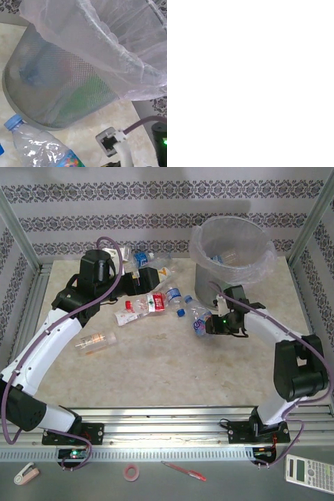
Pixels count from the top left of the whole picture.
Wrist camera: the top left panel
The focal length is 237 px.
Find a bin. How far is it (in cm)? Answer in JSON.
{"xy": [46, 89], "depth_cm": 42.3}
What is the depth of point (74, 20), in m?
0.301
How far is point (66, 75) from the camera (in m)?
0.382
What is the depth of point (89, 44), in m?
0.303
